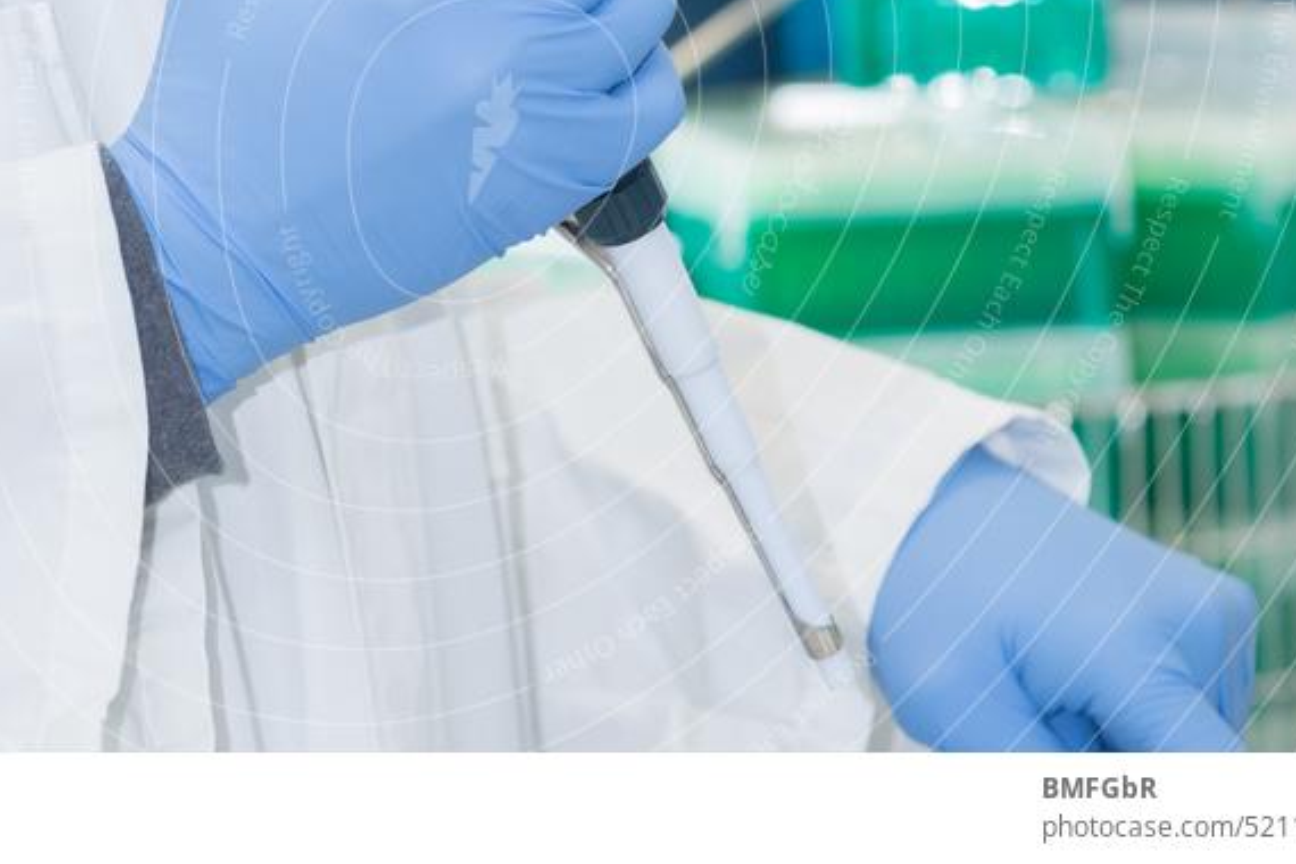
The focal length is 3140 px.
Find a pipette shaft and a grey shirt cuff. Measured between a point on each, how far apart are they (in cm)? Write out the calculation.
Pipette shaft: at (717, 426), depth ≈ 67.1 cm
Grey shirt cuff: at (160, 353), depth ≈ 62.1 cm
Difference in the image plane ≈ 11.5 cm
Depth difference = 67.1 − 62.1 = 5.0 cm
Distance = √(difference in the image plane² + depth difference²) = √(11.5² + 5.0²) = 12.5 cm
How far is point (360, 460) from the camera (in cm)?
69.2
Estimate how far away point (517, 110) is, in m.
0.637
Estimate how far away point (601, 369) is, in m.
0.753
